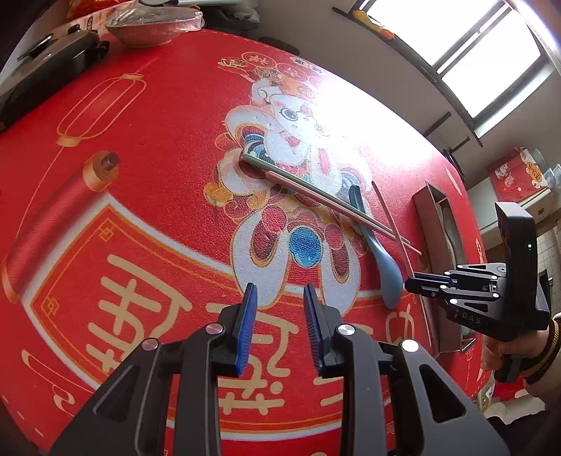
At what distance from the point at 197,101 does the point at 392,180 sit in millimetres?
314

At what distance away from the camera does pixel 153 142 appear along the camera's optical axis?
0.17 metres

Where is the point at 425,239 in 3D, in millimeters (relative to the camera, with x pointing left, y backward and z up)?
(-239, -293, -10)

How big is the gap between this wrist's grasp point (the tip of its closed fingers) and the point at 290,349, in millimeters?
62

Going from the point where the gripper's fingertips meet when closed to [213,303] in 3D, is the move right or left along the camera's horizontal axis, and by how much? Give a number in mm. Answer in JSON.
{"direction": "left", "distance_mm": 47}

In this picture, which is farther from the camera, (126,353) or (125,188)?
(125,188)

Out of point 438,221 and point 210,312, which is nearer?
point 210,312

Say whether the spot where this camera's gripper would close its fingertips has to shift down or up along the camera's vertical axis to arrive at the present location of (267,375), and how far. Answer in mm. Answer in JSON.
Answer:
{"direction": "down", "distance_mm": 72}

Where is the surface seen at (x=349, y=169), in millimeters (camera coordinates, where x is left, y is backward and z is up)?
(-96, -273, 87)

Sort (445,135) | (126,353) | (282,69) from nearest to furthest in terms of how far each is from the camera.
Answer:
1. (126,353)
2. (282,69)
3. (445,135)

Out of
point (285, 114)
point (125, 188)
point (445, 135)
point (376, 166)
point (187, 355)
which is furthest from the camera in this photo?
point (445, 135)

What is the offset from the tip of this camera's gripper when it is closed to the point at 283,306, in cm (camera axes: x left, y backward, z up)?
(-0.4, -3.5, -2.3)

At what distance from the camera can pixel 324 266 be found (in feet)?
0.64

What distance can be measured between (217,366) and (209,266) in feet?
0.32

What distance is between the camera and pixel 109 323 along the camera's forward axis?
10.7cm

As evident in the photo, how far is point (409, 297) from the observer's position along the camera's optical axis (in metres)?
0.23

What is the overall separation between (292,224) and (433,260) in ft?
0.81

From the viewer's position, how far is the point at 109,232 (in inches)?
5.11

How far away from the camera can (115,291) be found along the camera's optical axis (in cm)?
11.8

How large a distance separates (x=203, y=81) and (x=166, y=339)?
31.3 cm

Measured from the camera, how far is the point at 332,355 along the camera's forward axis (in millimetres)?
69

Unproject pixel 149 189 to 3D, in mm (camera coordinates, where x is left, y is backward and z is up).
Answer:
(109, -157, 37)

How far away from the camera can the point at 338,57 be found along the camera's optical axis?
87.9 cm

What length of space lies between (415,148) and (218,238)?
552 mm

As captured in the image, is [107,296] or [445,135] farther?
[445,135]

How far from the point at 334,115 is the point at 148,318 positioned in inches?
15.11

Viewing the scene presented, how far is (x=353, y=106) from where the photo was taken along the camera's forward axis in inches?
15.24
